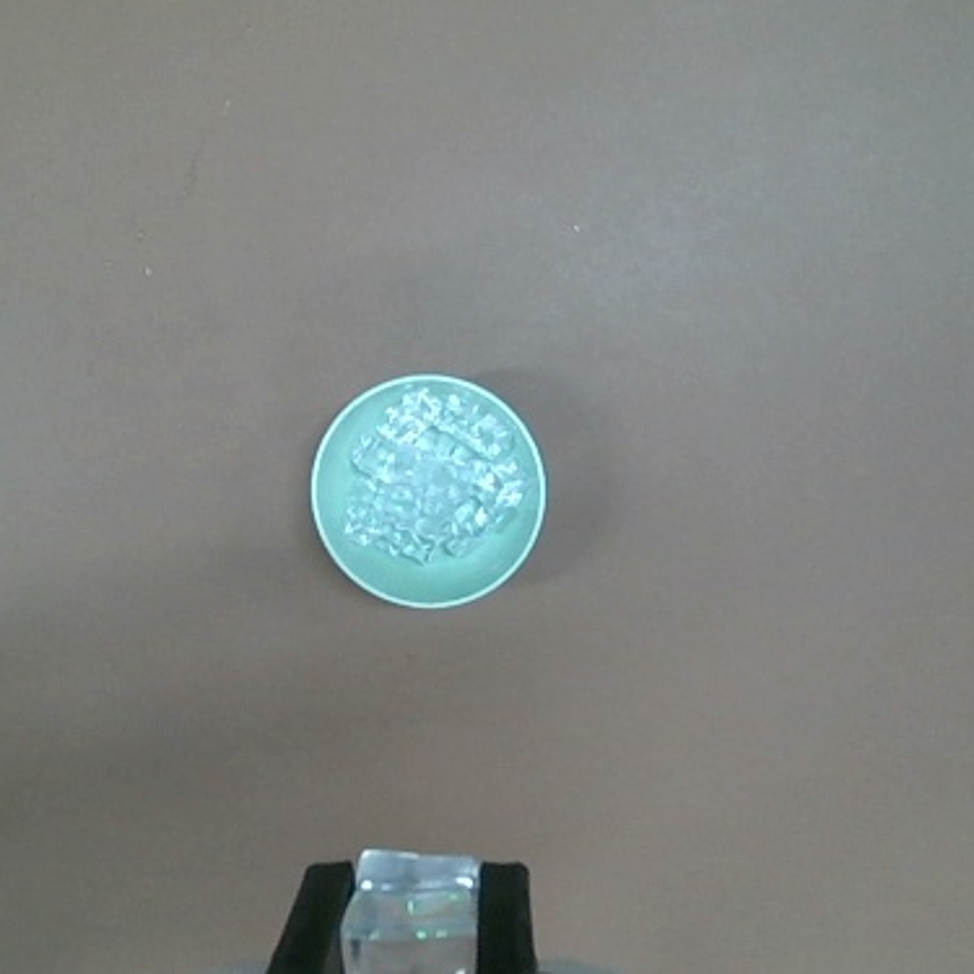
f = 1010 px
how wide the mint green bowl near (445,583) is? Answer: ~13.6 cm
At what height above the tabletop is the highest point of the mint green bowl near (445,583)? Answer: ~3.9 cm
